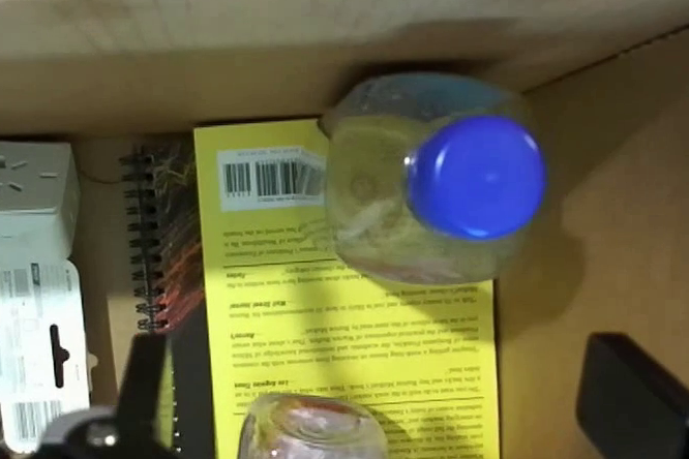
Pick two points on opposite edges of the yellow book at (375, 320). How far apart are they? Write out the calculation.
Physical size ≈ 13.7 cm
Edge pixels: (208, 332), (492, 313)
Size in pixels = √((492 - 208)² + (332 - 313)²) = 285 px
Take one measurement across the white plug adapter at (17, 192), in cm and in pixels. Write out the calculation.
Physical size ≈ 5.7 cm
Edge pixels: (17, 143), (17, 262)
Size in pixels = 262 - 143 = 119 px
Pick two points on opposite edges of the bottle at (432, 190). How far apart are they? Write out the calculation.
Physical size ≈ 6.1 cm
Edge pixels: (432, 73), (432, 283)
Size in pixels = 283 - 73 = 210 px
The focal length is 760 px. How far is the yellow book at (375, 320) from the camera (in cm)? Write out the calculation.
Depth = focal length × physical size / size in pixels = 760 × 13.7 / 285 = 36.5 cm
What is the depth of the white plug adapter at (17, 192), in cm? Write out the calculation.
Depth = focal length × physical size / size in pixels = 760 × 5.7 / 119 = 36.4 cm
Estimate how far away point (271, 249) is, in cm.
36.2
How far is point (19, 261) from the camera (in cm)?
36.7
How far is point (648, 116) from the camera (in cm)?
21.9
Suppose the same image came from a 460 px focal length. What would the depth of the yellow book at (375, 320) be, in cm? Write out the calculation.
Depth = focal length × physical size / size in pixels = 460 × 13.7 / 285 = 22.1 cm
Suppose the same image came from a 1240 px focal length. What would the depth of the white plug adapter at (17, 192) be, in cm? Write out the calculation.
Depth = focal length × physical size / size in pixels = 1240 × 5.7 / 119 = 59.4 cm
